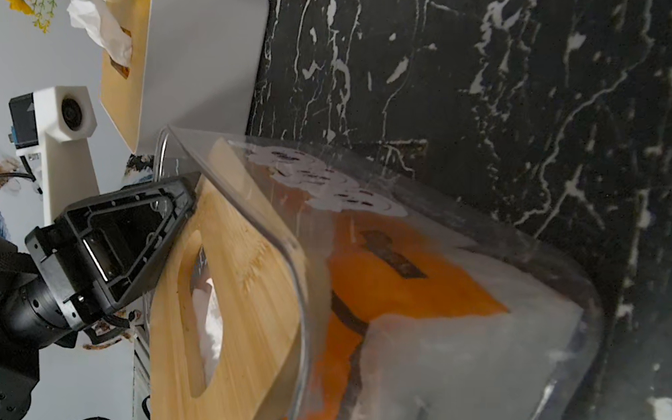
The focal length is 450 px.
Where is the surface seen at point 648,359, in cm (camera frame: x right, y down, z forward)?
(9.1, 4.4, 16.5)

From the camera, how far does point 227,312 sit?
15.7 centimetres

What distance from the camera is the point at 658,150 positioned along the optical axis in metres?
0.169

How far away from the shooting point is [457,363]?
0.142 m

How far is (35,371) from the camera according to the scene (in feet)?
1.001

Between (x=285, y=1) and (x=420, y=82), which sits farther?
(x=285, y=1)

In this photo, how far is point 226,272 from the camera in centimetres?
16.6

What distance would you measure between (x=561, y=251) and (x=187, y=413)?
150 mm

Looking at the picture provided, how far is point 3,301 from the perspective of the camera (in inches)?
11.12

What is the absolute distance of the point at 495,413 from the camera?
0.161 meters

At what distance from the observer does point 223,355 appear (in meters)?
0.152

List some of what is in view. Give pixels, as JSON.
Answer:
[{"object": "orange-wrapped tissue paper", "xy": [406, 296]}]

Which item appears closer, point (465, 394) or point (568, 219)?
point (465, 394)

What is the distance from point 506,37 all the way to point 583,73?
35mm

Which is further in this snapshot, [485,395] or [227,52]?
[227,52]

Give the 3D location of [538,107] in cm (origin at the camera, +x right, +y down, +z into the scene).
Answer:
(7.0, -3.4, 19.8)

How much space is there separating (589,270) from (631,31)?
0.071 metres

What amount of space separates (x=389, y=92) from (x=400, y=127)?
20 millimetres
